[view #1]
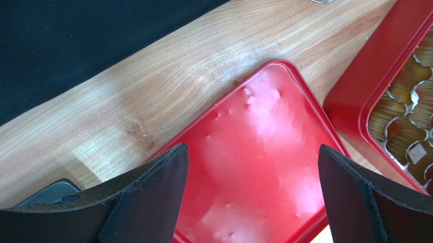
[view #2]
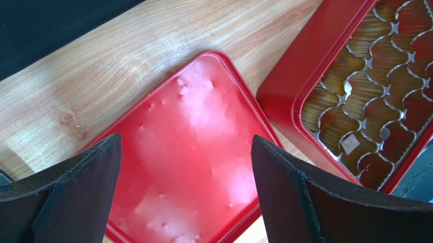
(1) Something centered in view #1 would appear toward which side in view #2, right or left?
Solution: Left.
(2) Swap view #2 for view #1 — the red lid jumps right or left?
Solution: Right.
